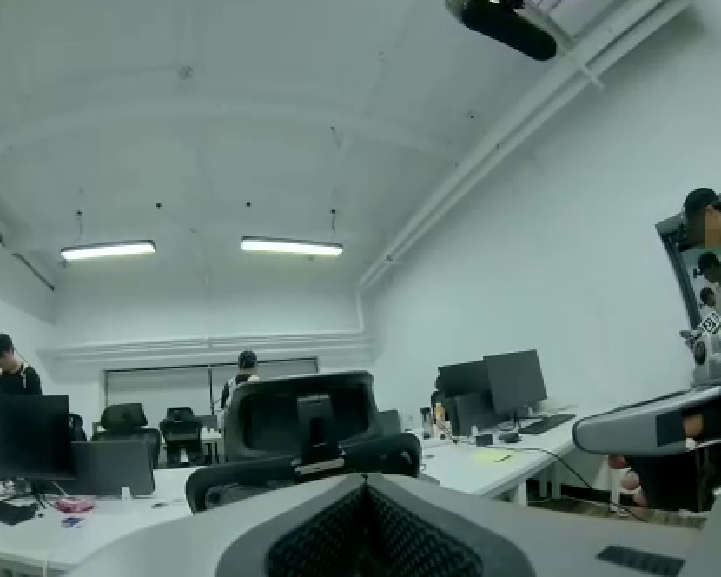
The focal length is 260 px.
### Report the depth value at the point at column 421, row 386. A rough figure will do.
328 centimetres

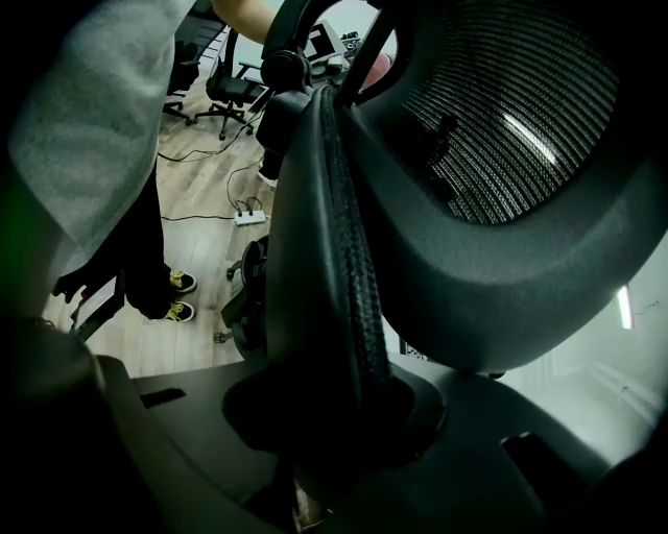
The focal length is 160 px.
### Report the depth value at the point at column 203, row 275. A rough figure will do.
78 centimetres

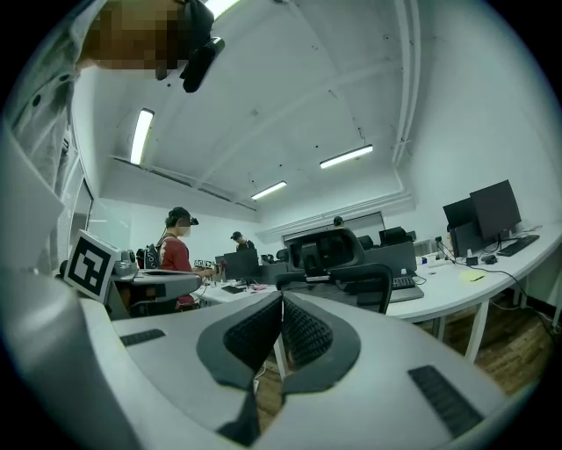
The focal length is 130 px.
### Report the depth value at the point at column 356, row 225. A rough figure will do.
382 centimetres

